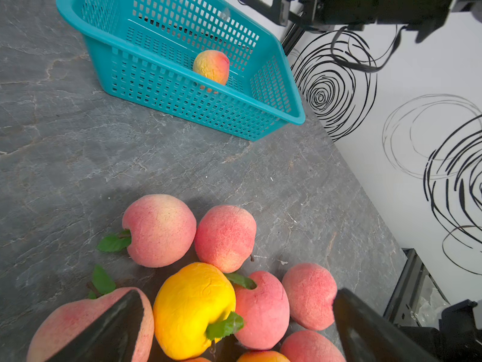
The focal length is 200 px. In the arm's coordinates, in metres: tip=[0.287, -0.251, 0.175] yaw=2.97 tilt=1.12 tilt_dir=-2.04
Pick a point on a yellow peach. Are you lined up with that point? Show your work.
Yellow peach: at (194, 310)
Where the gripper would land if lowered straight down: (170, 308)
Offset right in the image ≈ 0.018 m
Offset up in the image ≈ -0.001 m
Image right, in the arm's axes = (cos(yaw), sin(yaw)) = (cos(2.97), sin(2.97)) = (-0.985, 0.171)
Image up, in the arm's axes = (-sin(yaw), cos(yaw)) = (-0.171, -0.985)
Move = offset right × image right + offset up × image up = 0.018 × (-0.985, 0.171) + (-0.001) × (-0.171, -0.985) = (-0.018, 0.004) m
Target = tip + move = (0.287, -0.251) + (-0.018, 0.004) = (0.269, -0.247) m
Distance to move = √((-0.018)² + 0.004²) = 0.018 m
Lined up (within 0.02 m)? 0.018 < 0.02, so yes
